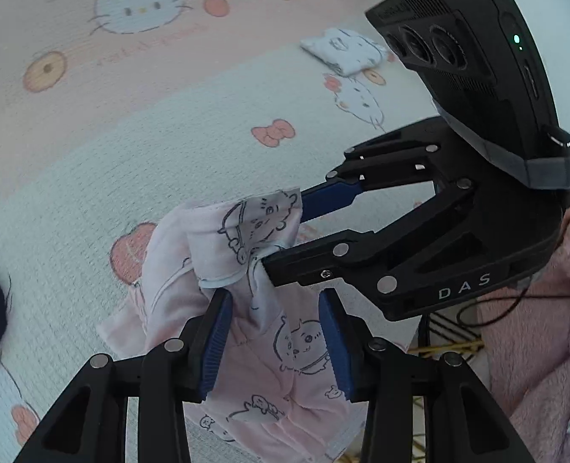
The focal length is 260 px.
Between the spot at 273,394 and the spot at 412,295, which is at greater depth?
The spot at 273,394
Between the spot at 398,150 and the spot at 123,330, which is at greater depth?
The spot at 123,330
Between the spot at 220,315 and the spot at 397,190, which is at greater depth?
The spot at 397,190
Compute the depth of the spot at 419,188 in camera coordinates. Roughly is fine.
0.35 meters
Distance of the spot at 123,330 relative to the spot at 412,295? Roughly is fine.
0.20 meters
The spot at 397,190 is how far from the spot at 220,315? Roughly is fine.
0.30 meters
